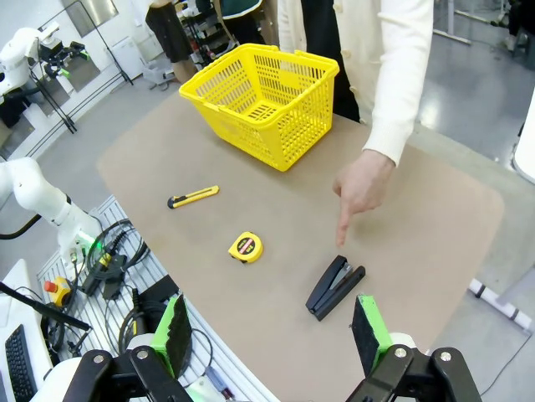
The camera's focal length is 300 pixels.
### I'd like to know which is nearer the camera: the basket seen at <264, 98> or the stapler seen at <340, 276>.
Going with the stapler.

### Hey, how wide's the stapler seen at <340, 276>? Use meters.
About 0.053 meters, judging by the image.

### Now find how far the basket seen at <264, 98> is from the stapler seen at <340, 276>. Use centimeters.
My estimate is 60.8 centimeters.

